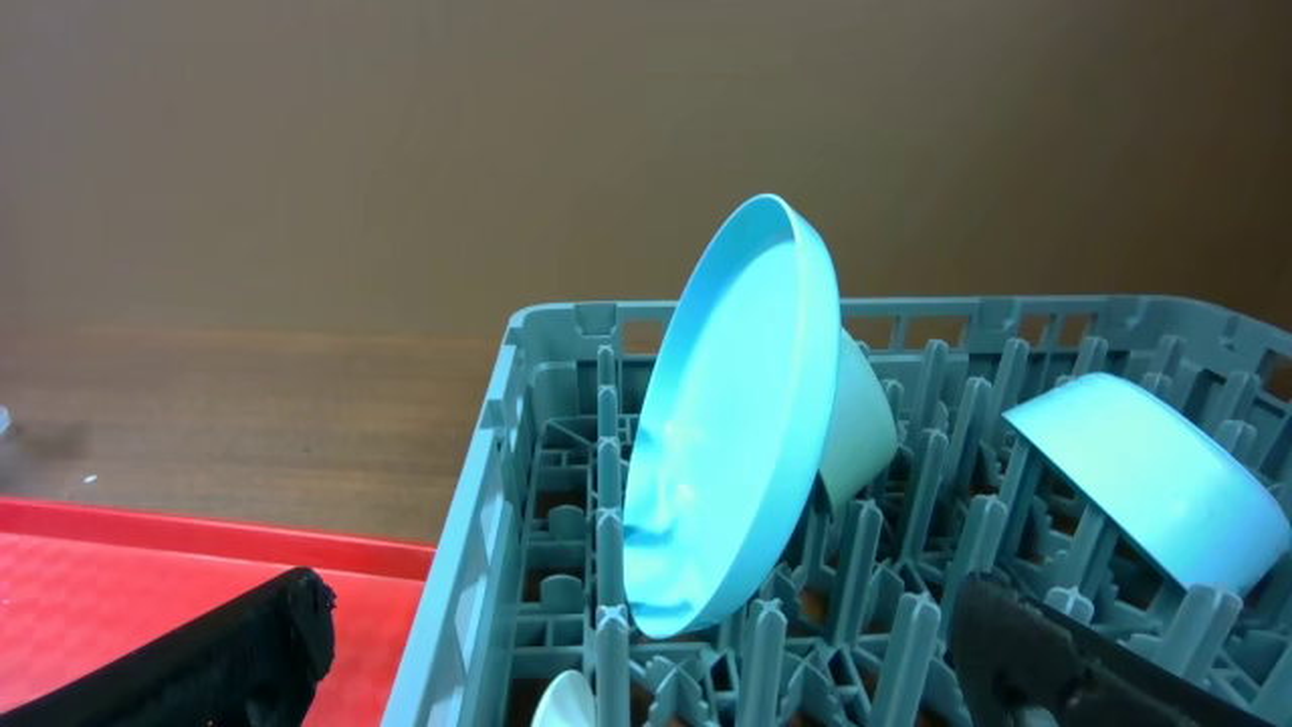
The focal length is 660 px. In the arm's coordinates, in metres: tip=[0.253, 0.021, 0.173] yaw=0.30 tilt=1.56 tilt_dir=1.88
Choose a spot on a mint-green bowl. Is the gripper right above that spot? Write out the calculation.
Mint-green bowl: at (863, 412)
Going straight down, the gripper lands: below the image
Offset right in the image ≈ 0.105 m
Offset up in the image ≈ 0.202 m
Image right, in the arm's axes = (cos(yaw), sin(yaw)) = (cos(0.30), sin(0.30)) = (0.955, 0.296)
Image up, in the arm's axes = (-sin(yaw), cos(yaw)) = (-0.296, 0.955)
Move = offset right × image right + offset up × image up = 0.105 × (0.955, 0.296) + 0.202 × (-0.296, 0.955) = (0.040, 0.224) m
New position = tip + move = (0.253, 0.021) + (0.040, 0.224) = (0.293, 0.245) m
Length of the move = √(0.040² + 0.224²) = 0.228 m
Lined up (within 0.02 m)? 0.228 ≥ 0.02, so no
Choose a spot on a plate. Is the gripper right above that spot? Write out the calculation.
Plate: at (727, 427)
Going straight down, the gripper lands: below the image
Offset right in the image ≈ 0.042 m
Offset up in the image ≈ 0.206 m
Image right, in the arm's axes = (cos(yaw), sin(yaw)) = (cos(0.30), sin(0.30)) = (0.955, 0.296)
Image up, in the arm's axes = (-sin(yaw), cos(yaw)) = (-0.296, 0.955)
Move = offset right × image right + offset up × image up = 0.042 × (0.955, 0.296) + 0.206 × (-0.296, 0.955) = (-0.021, 0.209) m
New position = tip + move = (0.253, 0.021) + (-0.021, 0.209) = (0.232, 0.230) m
Length of the move = √((-0.021)² + 0.209²) = 0.210 m
Lined up (within 0.02 m)? 0.210 ≥ 0.02, so no
